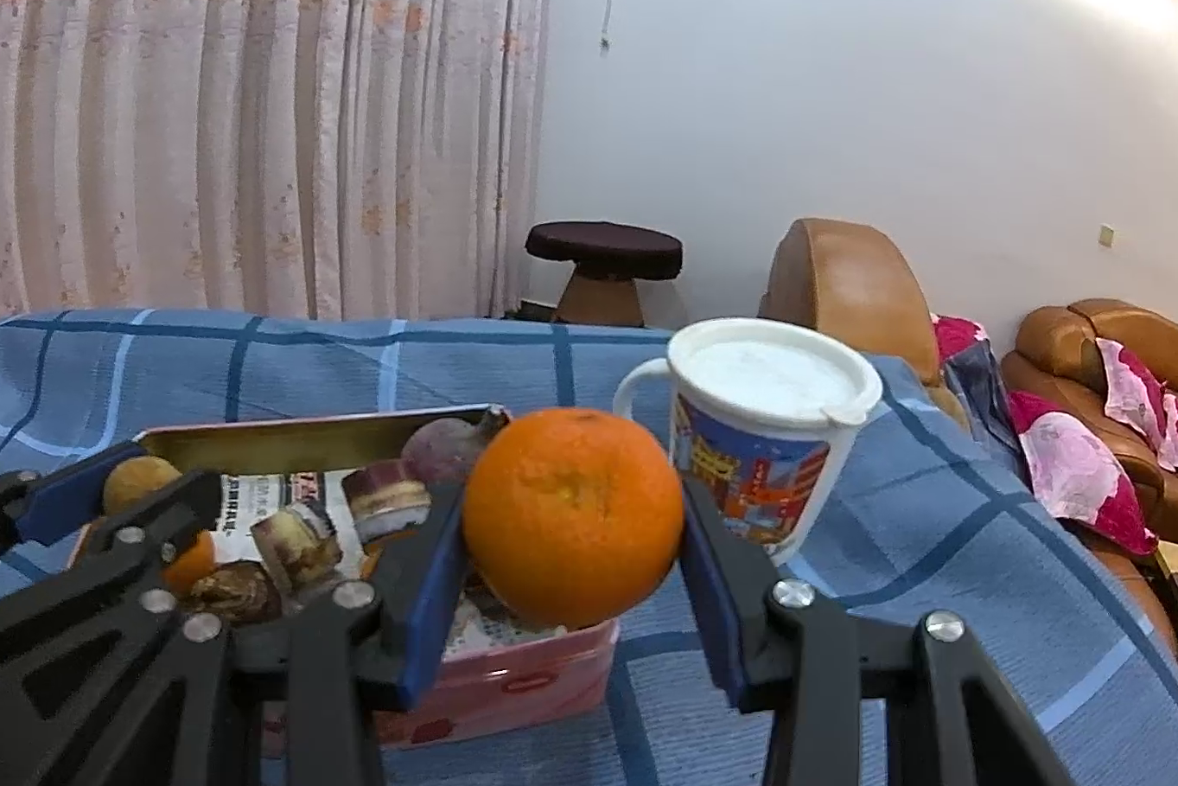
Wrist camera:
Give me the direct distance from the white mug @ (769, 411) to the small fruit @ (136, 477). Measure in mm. 214
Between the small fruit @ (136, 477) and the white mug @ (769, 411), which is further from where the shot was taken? white mug
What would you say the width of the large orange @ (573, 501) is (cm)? 4.3
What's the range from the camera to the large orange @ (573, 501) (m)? 0.094
